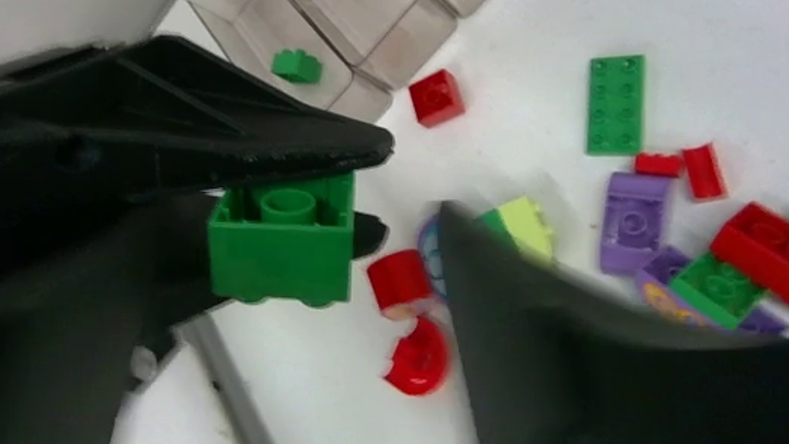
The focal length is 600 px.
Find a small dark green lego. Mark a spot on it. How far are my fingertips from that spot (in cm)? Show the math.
Where the fingertips would meet: pixel (295, 215), depth ≈ 14.9 cm
Small dark green lego: pixel (617, 77), depth ≈ 37.2 cm
Ahead = object depth − fingertip depth = 37.2 − 14.9 = 22.3 cm
Right of the fingertips ≈ 19.4 cm
Down from the fingertips ≈ -5.7 cm
Straight-line distance = √(ahead² + right² + down²) = √(22.3² + 19.4² + (-5.7)²) = 30.1 cm
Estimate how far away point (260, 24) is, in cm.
60.1
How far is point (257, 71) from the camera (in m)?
0.576
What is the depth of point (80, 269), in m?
0.100
